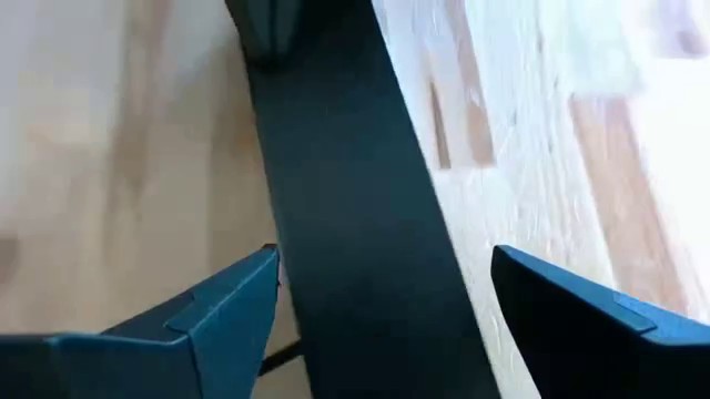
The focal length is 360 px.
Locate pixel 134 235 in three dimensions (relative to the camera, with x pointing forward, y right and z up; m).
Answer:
(0.153, -0.094, -0.015)

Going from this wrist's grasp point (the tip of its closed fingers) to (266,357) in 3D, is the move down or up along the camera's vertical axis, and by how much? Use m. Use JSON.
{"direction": "down", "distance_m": 0.044}

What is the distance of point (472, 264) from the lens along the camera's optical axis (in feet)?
0.516

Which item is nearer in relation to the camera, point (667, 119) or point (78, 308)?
point (78, 308)

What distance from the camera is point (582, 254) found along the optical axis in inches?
6.35

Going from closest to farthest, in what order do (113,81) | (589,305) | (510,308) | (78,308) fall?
(589,305), (510,308), (78,308), (113,81)

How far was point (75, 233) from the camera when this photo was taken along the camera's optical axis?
0.151 metres

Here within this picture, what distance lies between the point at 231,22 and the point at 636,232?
0.222m

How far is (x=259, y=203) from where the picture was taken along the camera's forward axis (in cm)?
15.9

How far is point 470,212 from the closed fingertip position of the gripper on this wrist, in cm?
7.0

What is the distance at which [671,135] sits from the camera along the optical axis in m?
0.180

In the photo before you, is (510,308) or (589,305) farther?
(510,308)

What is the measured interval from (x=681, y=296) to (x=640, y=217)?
0.123 feet

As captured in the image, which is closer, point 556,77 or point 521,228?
point 521,228

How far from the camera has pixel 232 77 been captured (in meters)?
0.176

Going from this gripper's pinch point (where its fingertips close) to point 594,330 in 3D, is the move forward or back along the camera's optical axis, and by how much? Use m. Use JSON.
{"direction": "back", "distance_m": 0.043}

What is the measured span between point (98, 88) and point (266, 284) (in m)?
0.150

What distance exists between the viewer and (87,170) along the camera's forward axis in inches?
6.26

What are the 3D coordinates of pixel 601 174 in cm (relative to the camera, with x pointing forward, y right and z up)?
(17.2, 11.9, 1.2)

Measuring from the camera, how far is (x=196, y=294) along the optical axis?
0.236ft

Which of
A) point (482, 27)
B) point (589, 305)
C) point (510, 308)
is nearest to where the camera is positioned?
point (589, 305)

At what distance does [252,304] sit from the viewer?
80 mm

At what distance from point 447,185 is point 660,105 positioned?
0.409ft

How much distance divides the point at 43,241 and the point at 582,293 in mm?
193

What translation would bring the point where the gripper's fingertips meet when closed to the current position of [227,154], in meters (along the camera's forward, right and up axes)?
(0.056, -0.069, 0.039)

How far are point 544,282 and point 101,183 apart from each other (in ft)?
0.573

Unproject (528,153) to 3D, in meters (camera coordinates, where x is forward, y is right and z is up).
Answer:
(0.173, 0.084, 0.023)
